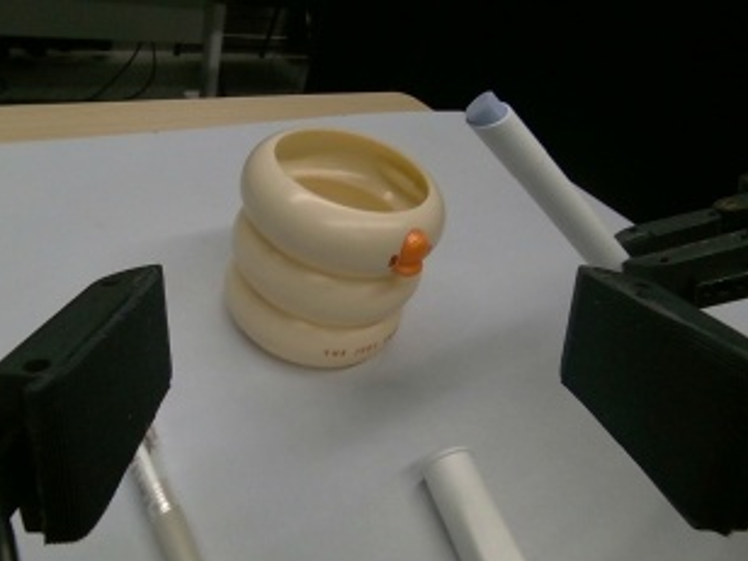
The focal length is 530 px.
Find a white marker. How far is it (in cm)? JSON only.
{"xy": [491, 559], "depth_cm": 21.1}
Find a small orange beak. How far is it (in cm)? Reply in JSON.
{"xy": [406, 261], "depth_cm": 23.8}
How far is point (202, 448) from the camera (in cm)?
23.8
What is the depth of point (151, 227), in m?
0.344
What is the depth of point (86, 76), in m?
1.790
